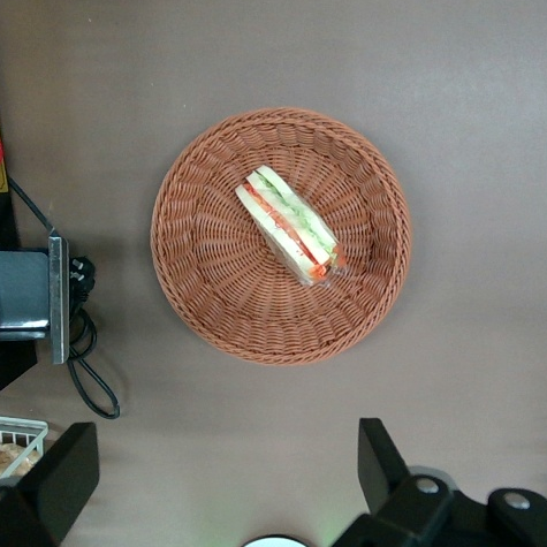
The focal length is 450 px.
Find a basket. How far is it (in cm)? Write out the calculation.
Position in the image: (222, 279)
Endpoints: (151, 236), (410, 236)
Size in pixels = 410 - 151 = 259 px
Physical size ≈ 29.1 cm
Distance = focal length · physical size / size in pixels = 450 · 29.1 / 259 = 50.6 cm
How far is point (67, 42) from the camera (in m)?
0.508
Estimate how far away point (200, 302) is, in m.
0.549
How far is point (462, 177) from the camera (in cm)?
52.8
